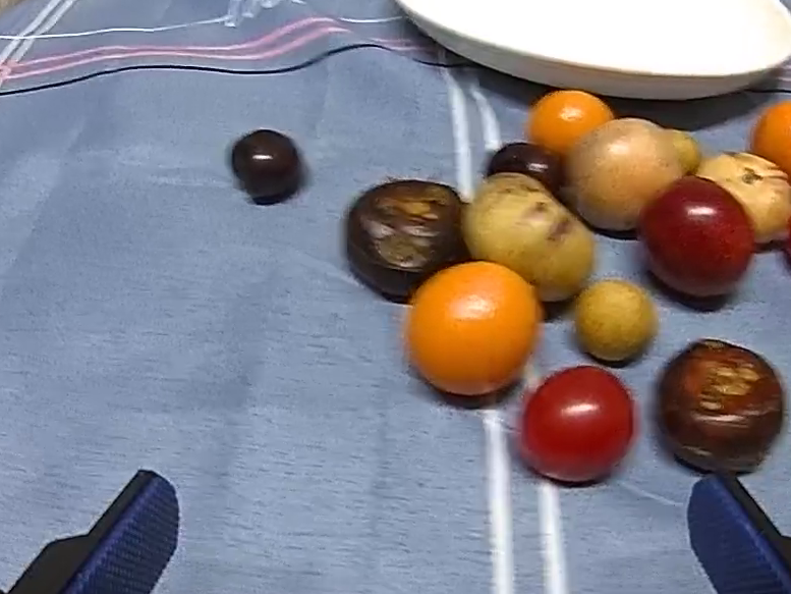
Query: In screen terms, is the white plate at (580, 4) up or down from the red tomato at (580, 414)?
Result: up
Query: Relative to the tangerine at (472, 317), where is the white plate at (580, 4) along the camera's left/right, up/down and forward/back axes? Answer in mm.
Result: 86 right / 194 up / 201 forward
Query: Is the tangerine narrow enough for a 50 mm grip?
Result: Yes
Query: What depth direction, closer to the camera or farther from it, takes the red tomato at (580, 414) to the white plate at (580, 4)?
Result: farther
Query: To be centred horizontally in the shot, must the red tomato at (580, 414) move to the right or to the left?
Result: left
